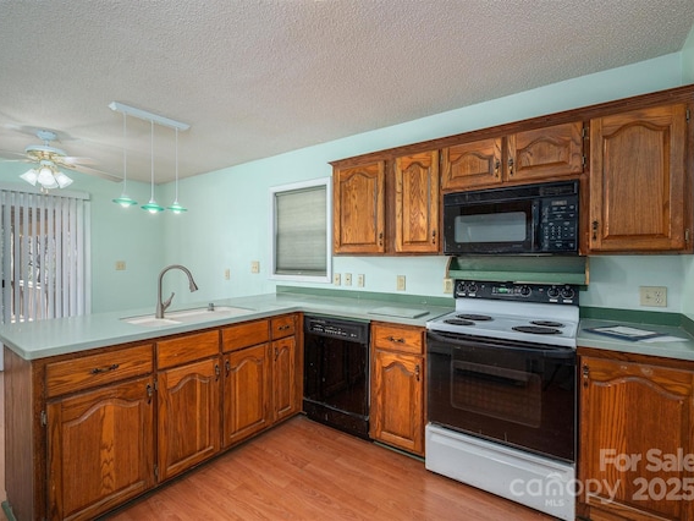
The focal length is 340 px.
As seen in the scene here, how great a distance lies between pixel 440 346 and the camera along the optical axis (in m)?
2.04

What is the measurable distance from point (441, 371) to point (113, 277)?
4.69 meters

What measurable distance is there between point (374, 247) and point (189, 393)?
158 centimetres

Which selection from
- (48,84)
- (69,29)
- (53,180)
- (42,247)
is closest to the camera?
(69,29)

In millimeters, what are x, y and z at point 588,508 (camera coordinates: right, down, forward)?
(1185, 1219, 1722)

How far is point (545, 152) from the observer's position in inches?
78.4

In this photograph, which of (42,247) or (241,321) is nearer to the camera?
(241,321)

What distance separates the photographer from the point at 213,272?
14.6 feet

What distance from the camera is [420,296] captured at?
2.79 metres

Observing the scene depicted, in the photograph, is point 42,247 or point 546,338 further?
point 42,247

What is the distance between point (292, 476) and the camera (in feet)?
6.70

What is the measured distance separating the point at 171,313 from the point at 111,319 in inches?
16.5

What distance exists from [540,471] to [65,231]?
536cm

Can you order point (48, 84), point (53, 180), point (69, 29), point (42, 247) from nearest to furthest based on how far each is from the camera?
point (69, 29) → point (48, 84) → point (53, 180) → point (42, 247)

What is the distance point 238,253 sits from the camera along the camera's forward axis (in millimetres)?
4129

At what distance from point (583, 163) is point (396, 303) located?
1.58 meters

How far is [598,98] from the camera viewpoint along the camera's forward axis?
7.14 ft

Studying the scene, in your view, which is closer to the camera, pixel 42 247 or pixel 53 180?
pixel 53 180

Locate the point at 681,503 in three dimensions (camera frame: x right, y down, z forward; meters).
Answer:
(1.44, 1.05, 1.53)

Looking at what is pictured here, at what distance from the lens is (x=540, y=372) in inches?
69.3

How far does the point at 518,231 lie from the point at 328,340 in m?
1.50

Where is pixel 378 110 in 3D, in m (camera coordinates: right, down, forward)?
(0.24, -1.15, 2.63)

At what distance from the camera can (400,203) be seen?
8.27ft
